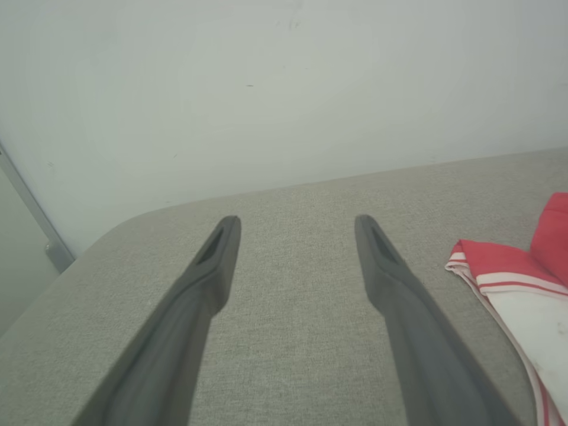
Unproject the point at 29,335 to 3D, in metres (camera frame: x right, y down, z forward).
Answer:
(-0.275, 0.133, 0.326)

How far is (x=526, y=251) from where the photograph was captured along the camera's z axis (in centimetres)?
24.9

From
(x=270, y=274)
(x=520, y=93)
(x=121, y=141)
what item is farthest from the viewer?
(x=121, y=141)

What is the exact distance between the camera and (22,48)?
0.588 metres

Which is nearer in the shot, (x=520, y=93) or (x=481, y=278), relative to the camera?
(x=481, y=278)

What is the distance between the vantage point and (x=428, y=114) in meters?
0.581

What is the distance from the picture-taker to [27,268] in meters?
0.749

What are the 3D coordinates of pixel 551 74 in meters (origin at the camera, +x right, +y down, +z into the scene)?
(0.548, -0.285, 0.519)

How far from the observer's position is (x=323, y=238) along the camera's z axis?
1.106 ft

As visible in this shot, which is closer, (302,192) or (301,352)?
(301,352)

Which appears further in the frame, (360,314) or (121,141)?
(121,141)

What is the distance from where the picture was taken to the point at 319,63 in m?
0.551

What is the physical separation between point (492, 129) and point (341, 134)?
0.335m

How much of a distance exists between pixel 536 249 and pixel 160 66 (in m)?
0.668

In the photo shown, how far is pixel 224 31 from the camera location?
54.1cm

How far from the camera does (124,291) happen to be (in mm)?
343

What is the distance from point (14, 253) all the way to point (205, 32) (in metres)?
0.686

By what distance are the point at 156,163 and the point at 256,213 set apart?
0.386 metres

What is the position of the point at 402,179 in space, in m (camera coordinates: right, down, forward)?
(0.182, -0.052, 0.429)

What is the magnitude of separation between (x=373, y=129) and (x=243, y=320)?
49.7 centimetres

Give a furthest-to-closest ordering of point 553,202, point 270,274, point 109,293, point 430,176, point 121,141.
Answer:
point 121,141
point 430,176
point 109,293
point 270,274
point 553,202

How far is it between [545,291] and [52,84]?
0.867 metres

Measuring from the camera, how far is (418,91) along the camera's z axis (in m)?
0.560
